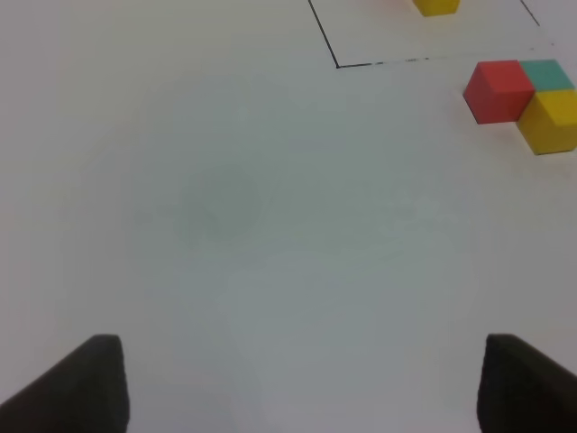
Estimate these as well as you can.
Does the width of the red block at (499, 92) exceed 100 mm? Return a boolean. False
